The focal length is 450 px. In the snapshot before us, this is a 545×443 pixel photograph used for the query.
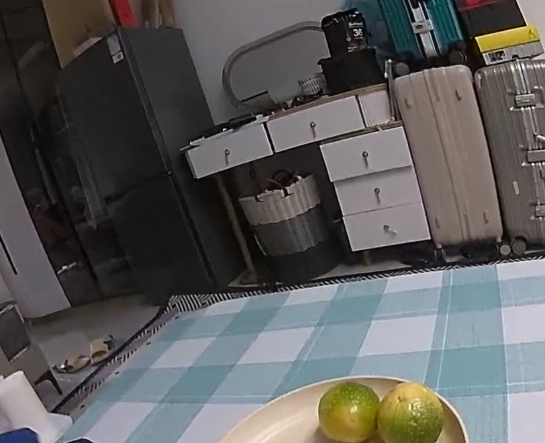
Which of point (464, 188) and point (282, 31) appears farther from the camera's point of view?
point (282, 31)

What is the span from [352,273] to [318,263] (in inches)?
7.02

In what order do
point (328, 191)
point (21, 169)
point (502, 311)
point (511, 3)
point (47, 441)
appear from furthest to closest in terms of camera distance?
point (21, 169) → point (328, 191) → point (511, 3) → point (47, 441) → point (502, 311)

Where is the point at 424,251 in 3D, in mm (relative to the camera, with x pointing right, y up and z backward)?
(673, -115, -1916)

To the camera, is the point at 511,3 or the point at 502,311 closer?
the point at 502,311

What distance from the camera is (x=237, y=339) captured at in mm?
609

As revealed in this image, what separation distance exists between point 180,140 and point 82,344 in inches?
50.04

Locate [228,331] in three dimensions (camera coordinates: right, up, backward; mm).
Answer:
(-66, -161, -645)

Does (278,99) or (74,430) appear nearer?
(74,430)

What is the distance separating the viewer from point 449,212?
179.3cm

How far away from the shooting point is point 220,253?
2.35m

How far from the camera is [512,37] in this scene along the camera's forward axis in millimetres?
1531

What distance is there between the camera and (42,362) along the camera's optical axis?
1735 mm

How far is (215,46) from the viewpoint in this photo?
2.43 metres

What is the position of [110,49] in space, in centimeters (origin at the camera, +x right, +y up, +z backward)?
(-83.0, 93.1, -211.1)

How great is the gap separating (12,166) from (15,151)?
125mm

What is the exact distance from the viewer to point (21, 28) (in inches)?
97.01

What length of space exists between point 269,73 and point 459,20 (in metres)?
1.02

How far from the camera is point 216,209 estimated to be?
7.784 feet

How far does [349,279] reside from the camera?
2.00 meters

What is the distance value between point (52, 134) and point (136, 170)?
2.805 ft

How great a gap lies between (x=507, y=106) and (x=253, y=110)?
133.5cm

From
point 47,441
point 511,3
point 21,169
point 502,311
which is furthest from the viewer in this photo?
point 21,169
